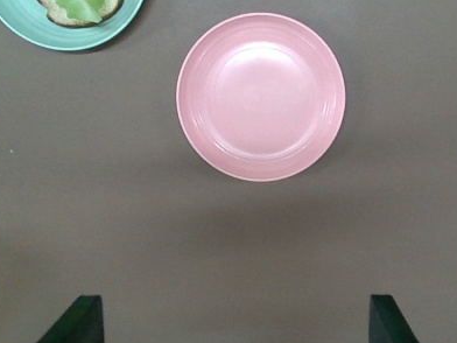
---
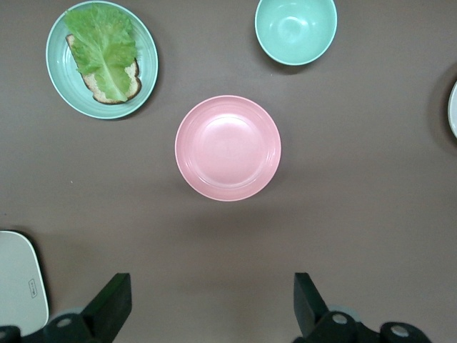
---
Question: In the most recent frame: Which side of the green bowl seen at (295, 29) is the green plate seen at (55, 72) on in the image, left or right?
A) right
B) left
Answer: B

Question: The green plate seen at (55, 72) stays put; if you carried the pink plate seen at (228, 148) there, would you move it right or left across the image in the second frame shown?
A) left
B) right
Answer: A

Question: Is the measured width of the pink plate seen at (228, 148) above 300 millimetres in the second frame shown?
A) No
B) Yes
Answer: A

